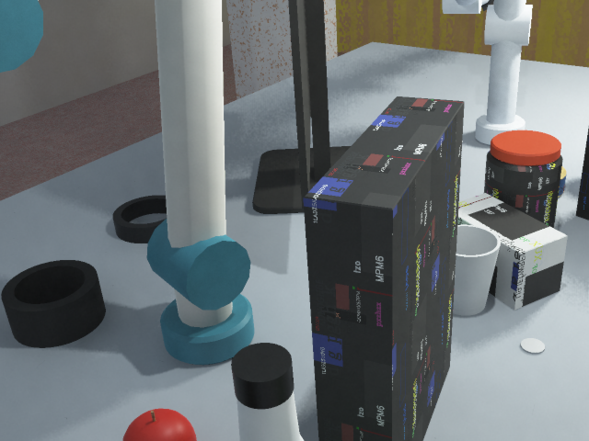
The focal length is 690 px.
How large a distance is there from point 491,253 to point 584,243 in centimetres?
22.5

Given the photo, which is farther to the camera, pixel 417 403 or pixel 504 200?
pixel 504 200

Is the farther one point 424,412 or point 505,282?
point 505,282

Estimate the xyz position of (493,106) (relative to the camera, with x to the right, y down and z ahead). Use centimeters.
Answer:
(32.5, -18.7, 112.5)

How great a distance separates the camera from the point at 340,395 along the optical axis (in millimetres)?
474

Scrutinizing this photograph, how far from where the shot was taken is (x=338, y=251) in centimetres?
41.9

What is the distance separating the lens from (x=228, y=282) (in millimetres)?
672

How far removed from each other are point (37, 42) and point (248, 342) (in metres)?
0.361

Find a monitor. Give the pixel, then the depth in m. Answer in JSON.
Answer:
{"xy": [283, 163], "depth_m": 1.112}

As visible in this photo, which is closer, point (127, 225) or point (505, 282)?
point (505, 282)

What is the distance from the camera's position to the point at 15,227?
994 millimetres

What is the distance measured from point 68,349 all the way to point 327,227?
1.421 feet

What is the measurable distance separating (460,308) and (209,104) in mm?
346

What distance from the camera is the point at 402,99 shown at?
555 mm

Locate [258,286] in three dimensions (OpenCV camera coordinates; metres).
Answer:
(-0.043, 0.078, 0.818)

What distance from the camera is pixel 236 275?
0.675 m

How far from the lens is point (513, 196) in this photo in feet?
2.674

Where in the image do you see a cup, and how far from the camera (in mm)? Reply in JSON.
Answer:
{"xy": [474, 268], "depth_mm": 704}

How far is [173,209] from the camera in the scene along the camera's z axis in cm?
64.5

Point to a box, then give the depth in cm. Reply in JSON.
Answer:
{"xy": [386, 273], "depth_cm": 41.2}
